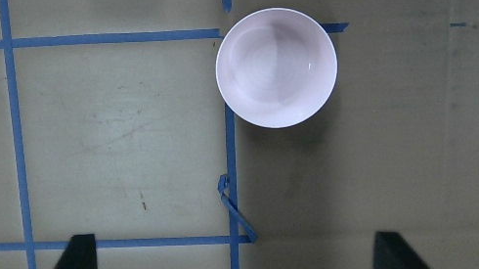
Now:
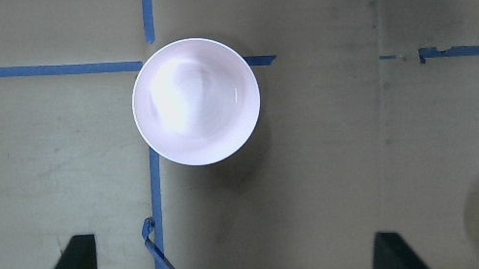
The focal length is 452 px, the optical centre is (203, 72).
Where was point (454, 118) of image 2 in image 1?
out of view
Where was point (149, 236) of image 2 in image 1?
[224, 191]
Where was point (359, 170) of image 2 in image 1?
[424, 133]
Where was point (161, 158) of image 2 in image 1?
[237, 120]
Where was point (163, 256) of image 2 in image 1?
[237, 209]
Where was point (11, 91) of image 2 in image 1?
[96, 57]
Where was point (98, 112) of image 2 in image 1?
[177, 76]
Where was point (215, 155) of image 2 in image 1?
[289, 118]
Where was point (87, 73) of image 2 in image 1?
[167, 40]
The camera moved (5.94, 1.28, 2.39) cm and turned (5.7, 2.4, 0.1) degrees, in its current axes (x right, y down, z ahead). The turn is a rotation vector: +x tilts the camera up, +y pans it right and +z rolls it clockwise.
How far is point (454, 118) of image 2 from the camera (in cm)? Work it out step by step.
Match in image 1: out of view, so can't triangulate
Estimated depth: about 47.1 cm
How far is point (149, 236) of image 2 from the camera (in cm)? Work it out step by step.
Match in image 1: (224, 191)
Lens distortion: small
Corrected for the turn = (224, 191) rotated by (-5.7, -2.4, -0.1) degrees = (206, 240)
Disparity in x = 206 - 149 = 57 px
Pixels from centre = 206 - 203 = 3 px
Depth = (focal length * move right - pixels from centre * move ahead) / disparity = (452 * 5.94 - 3 * 2.39) / 57 = (2684.88 - 7.17) / 57 = 2677.71 / 57 = 47.0 cm
